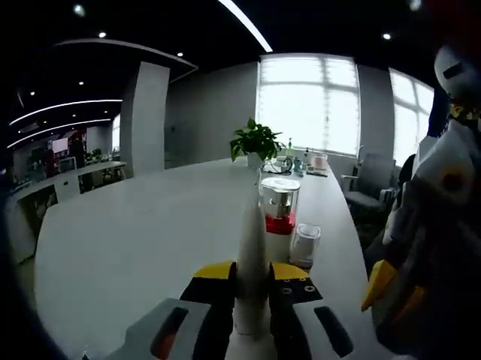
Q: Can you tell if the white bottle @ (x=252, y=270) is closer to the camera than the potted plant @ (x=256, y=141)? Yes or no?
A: Yes
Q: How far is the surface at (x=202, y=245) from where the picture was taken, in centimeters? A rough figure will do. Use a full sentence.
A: The distance from the camera to the surface at (x=202, y=245) is 31 centimeters.
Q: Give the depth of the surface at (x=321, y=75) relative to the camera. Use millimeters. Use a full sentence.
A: Seen from the camera, the surface at (x=321, y=75) lies at a depth of 1834 millimeters.
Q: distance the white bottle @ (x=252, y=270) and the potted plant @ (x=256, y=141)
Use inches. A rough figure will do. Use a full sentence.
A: The vector from the white bottle @ (x=252, y=270) to the potted plant @ (x=256, y=141) has a length of 43 inches.
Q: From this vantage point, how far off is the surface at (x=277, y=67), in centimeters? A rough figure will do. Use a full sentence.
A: Relative to the camera, the surface at (x=277, y=67) sits at a depth of 208 centimeters.
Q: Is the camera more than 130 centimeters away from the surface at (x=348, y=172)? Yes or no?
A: Yes
